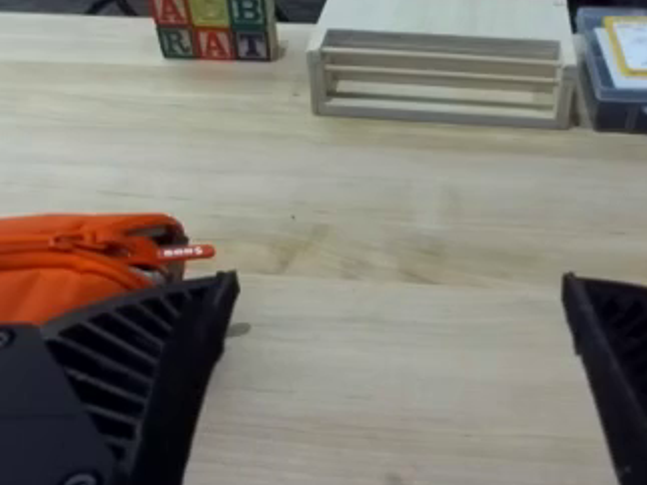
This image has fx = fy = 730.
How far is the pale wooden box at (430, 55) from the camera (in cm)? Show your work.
Real size ≈ 18.2 cm
Edges: (309, 49), (575, 63)
Apparent size = √((575 - 309)² + (63 - 49)²) = 266 px
Distance = focal length × real size / apparent size = 730 × 18.2 / 266 = 49.9 cm
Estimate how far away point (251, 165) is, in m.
0.489
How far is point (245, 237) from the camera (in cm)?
43.4
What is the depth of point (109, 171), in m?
0.482
